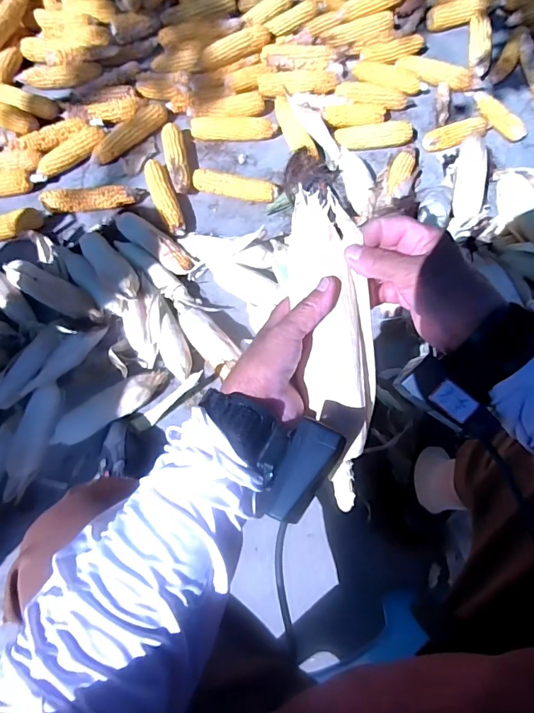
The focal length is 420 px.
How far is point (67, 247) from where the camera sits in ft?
2.964

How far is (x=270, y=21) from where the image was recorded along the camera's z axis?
3.617 ft

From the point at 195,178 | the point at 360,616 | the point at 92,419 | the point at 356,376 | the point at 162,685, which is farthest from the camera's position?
the point at 195,178

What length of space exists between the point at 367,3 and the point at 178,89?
53.2 centimetres

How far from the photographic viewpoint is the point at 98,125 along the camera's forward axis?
39.99 inches

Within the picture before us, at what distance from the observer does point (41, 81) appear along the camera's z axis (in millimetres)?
1062

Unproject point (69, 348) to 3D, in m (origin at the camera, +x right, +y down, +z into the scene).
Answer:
(-0.378, -0.016, 0.808)

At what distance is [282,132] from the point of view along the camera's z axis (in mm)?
997

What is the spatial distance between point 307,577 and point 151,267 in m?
0.646

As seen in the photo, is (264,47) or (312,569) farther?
(264,47)

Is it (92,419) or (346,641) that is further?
(92,419)

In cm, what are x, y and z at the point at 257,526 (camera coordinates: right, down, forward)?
(-1.7, 29.6, 73.9)

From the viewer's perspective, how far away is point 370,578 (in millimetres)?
697

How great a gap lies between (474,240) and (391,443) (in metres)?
0.407

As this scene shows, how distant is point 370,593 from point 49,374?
68.6 cm

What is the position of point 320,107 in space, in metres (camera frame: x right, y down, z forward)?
(0.126, -0.585, 0.993)

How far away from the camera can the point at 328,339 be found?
1.085ft

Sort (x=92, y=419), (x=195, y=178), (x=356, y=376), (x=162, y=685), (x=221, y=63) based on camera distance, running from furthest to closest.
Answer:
(x=221, y=63)
(x=195, y=178)
(x=92, y=419)
(x=356, y=376)
(x=162, y=685)

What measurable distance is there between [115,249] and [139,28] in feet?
2.215

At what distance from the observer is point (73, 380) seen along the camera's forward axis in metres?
0.818

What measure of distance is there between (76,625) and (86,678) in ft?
0.085

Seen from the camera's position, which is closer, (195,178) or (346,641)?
(346,641)

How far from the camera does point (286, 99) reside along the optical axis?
953 millimetres
